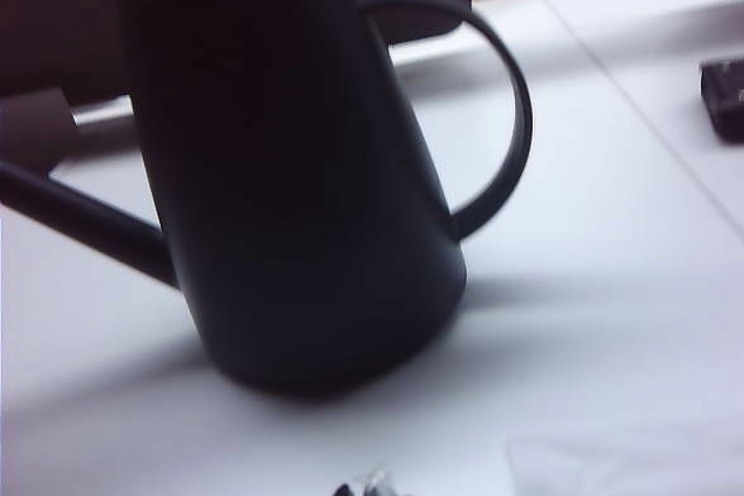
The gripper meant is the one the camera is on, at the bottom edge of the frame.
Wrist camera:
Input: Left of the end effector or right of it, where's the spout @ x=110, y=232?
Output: left
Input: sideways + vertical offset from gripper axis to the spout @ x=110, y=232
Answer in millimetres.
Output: 137 left / 46 down
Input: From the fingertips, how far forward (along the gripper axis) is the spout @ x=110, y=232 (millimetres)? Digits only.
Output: 176
